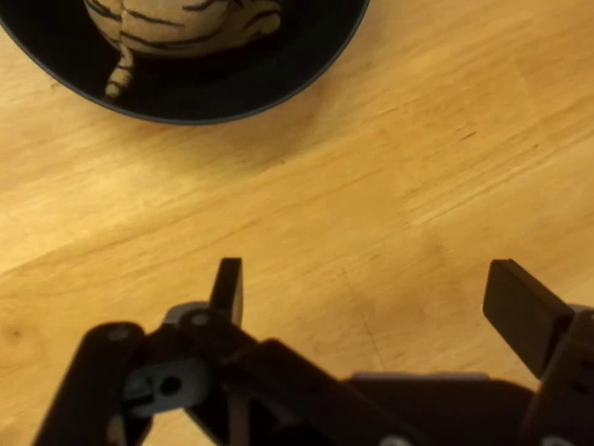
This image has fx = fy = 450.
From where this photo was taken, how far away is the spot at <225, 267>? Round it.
approx. 6 inches
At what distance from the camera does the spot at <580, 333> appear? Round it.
approx. 4 inches
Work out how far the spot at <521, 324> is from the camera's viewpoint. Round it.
approx. 6 inches
